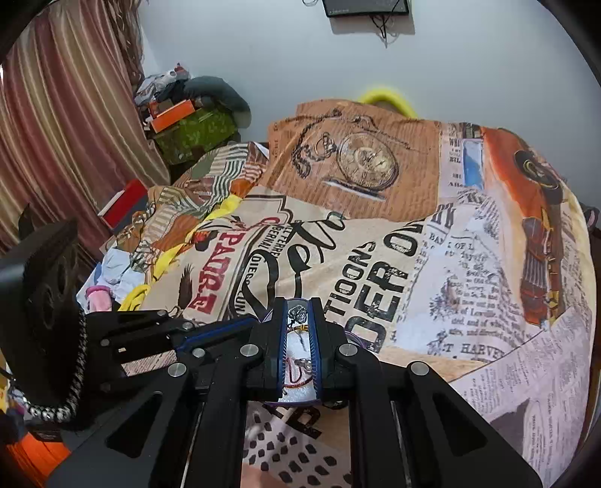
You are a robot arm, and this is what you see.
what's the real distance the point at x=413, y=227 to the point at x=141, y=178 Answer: 1.793 metres
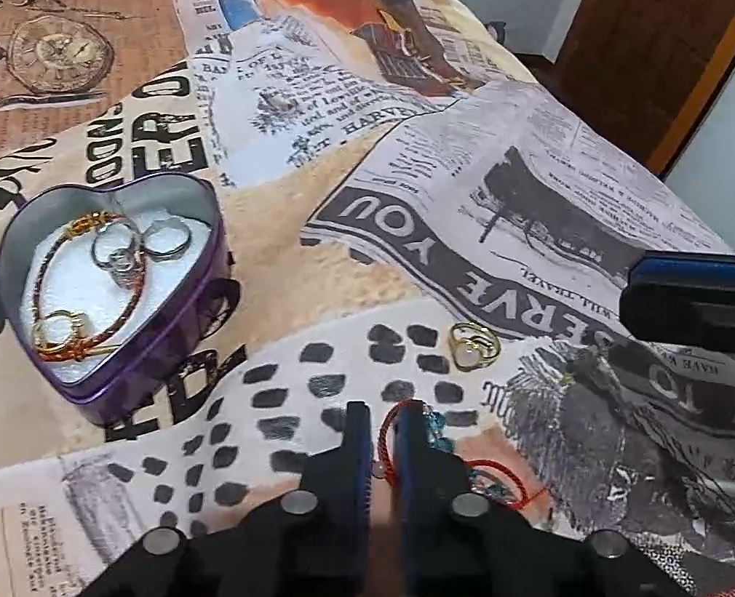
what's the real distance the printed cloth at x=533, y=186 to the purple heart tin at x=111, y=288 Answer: 0.223 metres
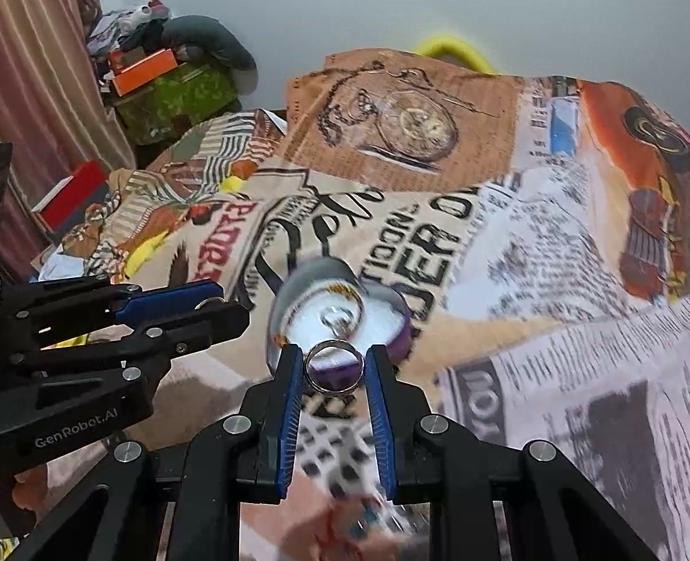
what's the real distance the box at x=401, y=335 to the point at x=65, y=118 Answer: 1.838 metres
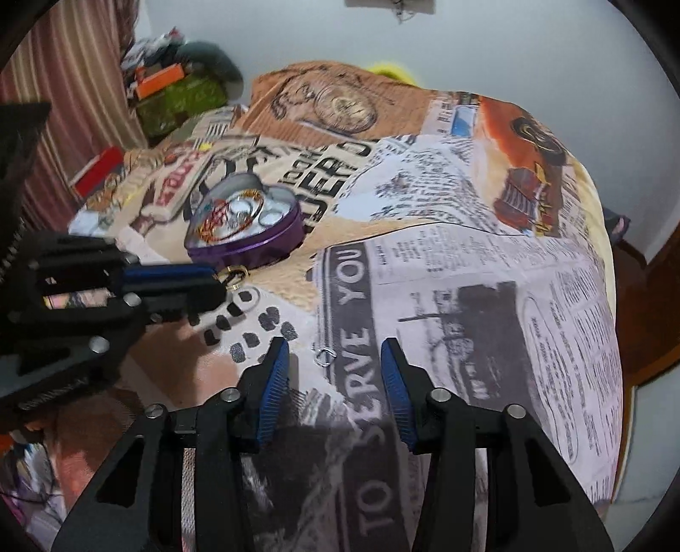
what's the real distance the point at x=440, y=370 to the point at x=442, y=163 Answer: 0.241 metres
